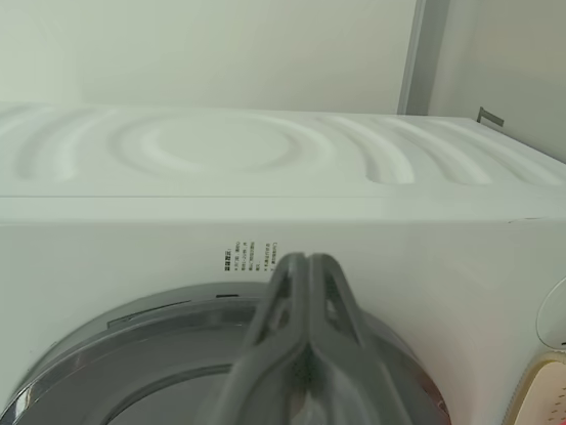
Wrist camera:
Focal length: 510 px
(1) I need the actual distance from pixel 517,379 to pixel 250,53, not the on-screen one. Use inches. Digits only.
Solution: 24.4
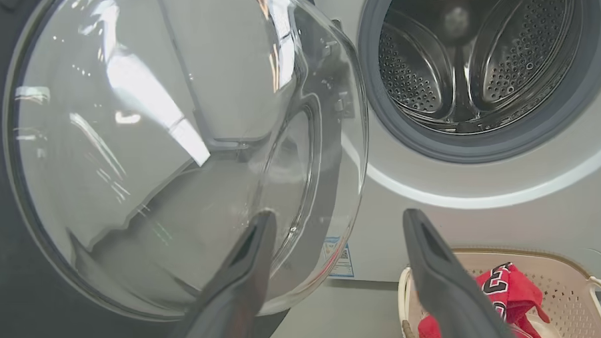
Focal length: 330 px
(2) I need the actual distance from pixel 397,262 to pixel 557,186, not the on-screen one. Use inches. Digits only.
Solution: 11.7
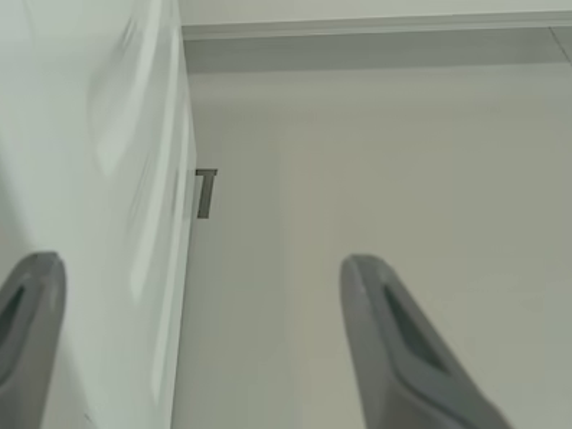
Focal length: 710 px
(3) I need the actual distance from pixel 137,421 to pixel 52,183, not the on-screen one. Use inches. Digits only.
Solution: 7.5
